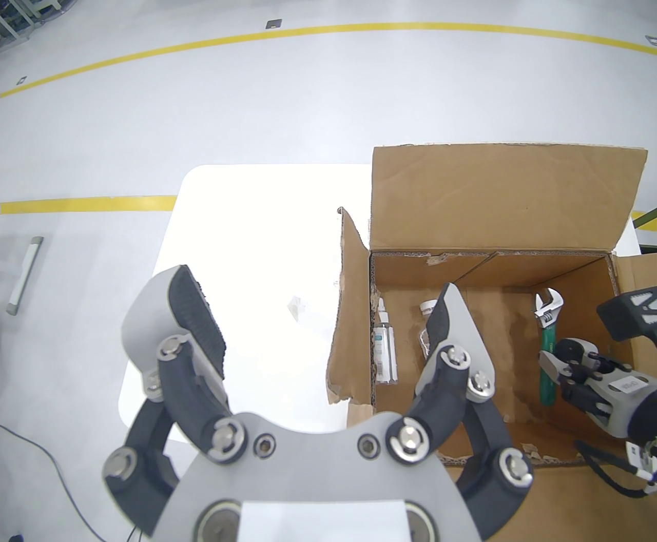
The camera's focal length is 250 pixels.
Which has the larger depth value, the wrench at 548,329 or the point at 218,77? The point at 218,77
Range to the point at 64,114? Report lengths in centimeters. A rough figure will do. About 172 cm
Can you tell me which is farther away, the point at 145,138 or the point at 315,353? The point at 145,138
